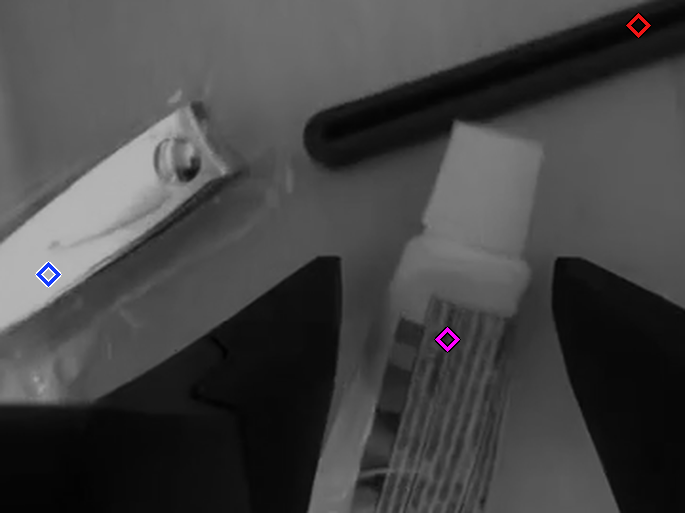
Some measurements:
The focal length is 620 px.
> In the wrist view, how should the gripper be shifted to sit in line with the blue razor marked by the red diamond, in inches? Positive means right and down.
(+1.3, -1.7)
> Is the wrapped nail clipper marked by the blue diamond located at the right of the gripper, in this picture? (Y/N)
N
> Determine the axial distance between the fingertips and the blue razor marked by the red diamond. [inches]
0.6
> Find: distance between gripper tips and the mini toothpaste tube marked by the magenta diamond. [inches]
0.5
